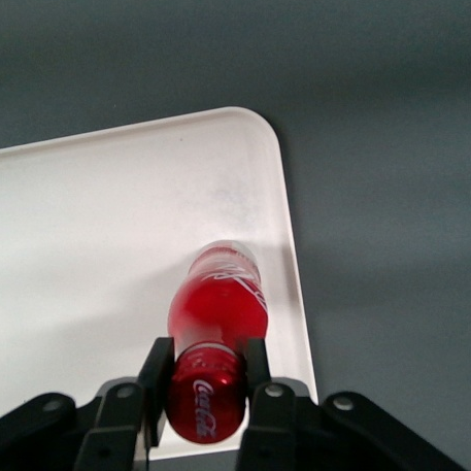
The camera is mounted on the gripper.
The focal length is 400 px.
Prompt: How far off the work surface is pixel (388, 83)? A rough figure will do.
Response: Its height is 0.00 m.

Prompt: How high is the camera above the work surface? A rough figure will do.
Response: It's 0.30 m up.

